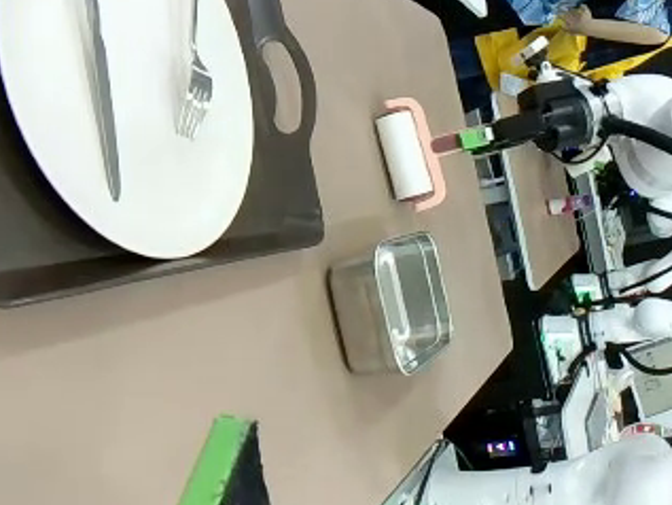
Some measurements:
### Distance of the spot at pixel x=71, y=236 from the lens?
42.2 centimeters.

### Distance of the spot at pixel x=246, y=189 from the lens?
60.5 centimeters.

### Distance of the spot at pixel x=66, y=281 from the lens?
39.2 centimeters.

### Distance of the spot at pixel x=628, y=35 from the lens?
176.0 centimeters.

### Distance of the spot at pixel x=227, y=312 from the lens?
55.6 centimeters.

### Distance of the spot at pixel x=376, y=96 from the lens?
91.8 centimeters.

